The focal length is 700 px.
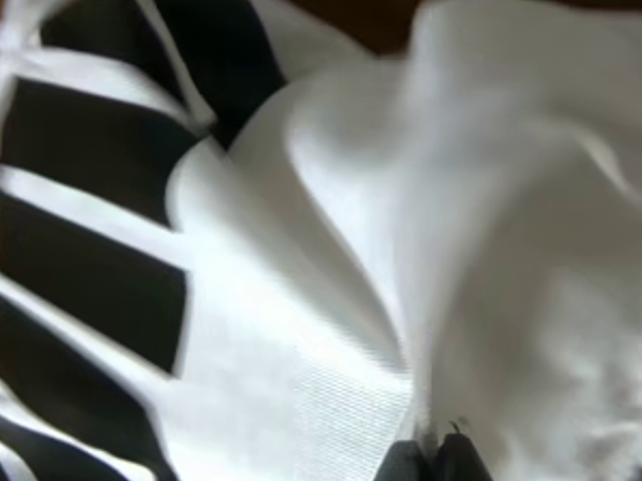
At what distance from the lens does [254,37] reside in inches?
7.76

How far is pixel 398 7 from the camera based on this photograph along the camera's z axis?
0.191 m

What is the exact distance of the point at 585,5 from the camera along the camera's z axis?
16.6 cm

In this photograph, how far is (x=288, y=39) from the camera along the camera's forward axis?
196mm

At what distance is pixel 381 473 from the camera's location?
8.2 centimetres

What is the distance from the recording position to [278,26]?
19.8 centimetres
